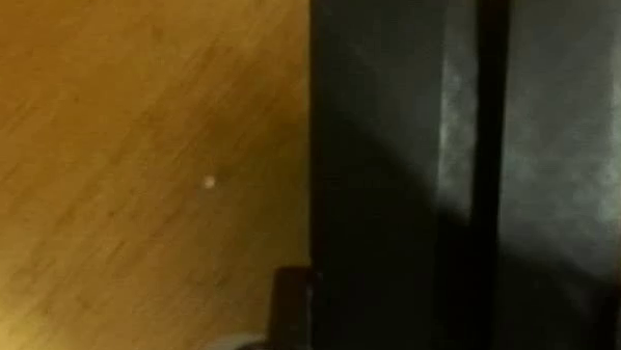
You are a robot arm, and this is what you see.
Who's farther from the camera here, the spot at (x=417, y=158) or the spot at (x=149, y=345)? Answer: spot at (x=149, y=345)
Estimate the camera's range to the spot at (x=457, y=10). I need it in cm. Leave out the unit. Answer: 15.3
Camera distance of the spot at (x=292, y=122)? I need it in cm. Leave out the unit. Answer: 18.5
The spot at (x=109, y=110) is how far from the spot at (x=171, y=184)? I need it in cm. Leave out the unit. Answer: 2.2
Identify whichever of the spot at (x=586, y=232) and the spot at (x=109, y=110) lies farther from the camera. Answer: spot at (x=109, y=110)
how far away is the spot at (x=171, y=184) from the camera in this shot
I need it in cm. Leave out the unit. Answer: 18.3
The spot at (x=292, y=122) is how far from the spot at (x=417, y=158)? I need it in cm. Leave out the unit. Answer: 4.6
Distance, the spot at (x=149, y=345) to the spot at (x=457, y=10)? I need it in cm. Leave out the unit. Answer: 10.6
